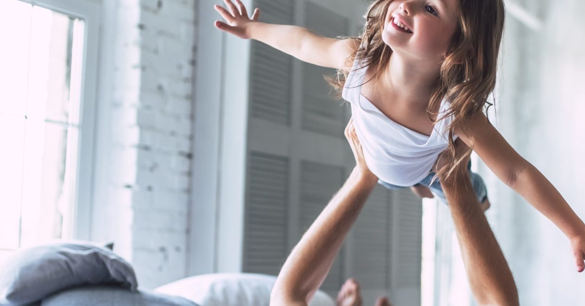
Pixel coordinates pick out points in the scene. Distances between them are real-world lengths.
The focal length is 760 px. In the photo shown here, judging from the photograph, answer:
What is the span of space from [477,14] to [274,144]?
1764mm

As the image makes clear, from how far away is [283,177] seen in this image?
10.6 ft

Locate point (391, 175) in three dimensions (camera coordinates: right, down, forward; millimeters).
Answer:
(214, 48, 1661)

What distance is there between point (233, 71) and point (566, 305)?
3.32 meters

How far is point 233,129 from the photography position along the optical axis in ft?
10.3

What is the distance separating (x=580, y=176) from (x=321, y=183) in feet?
8.36

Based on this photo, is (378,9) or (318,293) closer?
(378,9)

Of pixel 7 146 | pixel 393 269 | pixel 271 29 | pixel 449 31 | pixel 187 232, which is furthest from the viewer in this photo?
pixel 393 269

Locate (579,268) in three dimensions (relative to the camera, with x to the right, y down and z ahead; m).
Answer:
(0.52, 0.21, 1.40)

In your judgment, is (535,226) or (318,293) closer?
(318,293)

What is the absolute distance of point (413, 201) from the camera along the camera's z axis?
4.08 m

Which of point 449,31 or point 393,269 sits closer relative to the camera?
point 449,31

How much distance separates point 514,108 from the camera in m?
5.57

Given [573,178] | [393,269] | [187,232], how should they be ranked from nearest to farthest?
[187,232] < [393,269] < [573,178]

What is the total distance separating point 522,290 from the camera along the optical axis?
549 centimetres

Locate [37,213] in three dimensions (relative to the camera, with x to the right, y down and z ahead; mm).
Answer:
(-956, 227, 2858)

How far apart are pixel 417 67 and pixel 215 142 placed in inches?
67.8

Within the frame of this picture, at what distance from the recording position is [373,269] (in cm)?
371

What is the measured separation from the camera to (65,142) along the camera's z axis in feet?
9.76

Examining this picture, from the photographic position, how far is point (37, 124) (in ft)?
9.39

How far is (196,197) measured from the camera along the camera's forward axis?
323cm

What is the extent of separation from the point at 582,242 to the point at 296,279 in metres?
0.58

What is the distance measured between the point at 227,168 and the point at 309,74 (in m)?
0.62
